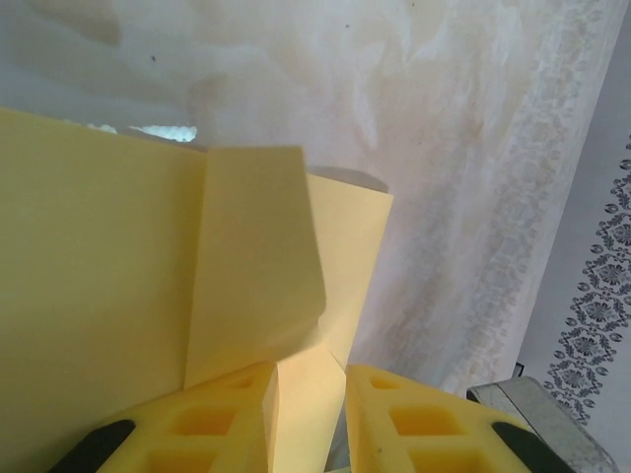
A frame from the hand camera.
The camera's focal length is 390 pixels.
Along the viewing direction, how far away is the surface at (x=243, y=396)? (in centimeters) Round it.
Its depth is about 7 cm.
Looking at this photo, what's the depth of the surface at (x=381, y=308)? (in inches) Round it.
I'd say 5 in.
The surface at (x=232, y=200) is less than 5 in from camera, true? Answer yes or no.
yes
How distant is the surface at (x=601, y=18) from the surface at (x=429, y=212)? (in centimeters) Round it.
About 30 cm, straight-line.
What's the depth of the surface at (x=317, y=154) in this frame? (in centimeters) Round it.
Close to 9 cm.
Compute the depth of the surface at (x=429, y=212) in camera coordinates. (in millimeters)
Looks like 147 mm.
